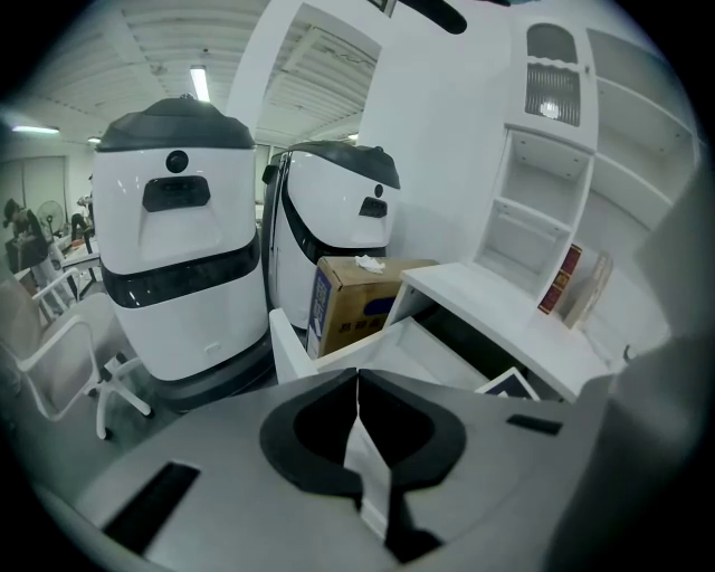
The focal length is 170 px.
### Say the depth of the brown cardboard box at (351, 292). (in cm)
43.0

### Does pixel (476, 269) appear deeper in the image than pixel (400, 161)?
nope

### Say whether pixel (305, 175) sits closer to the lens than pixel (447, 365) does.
nope

